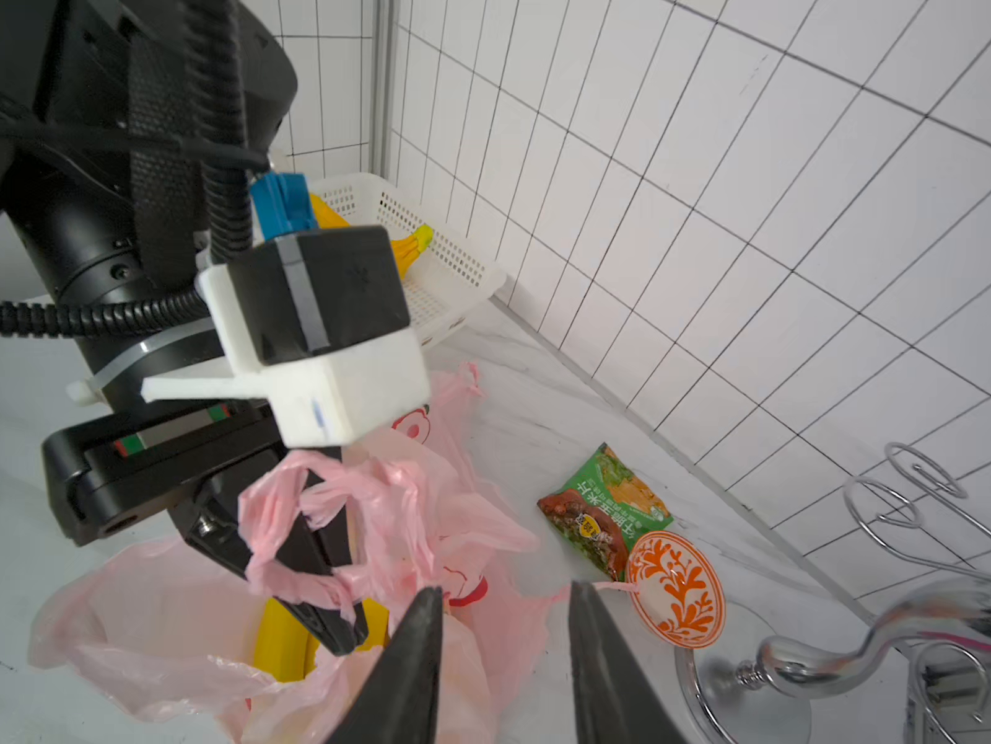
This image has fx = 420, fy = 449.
The small orange patterned dish is roughly 10 centimetres across.
The camera depth at the small orange patterned dish is 49 centimetres.
